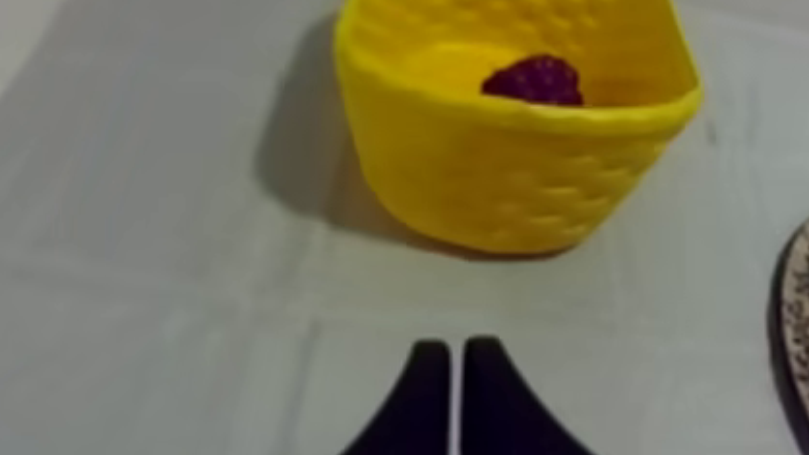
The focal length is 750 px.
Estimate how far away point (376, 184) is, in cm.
41.3
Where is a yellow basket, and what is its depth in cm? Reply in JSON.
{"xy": [513, 173], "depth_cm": 36.5}
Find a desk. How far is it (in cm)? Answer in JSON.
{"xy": [78, 289], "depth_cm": 37.0}
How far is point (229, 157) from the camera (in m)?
0.45
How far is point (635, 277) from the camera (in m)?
0.43
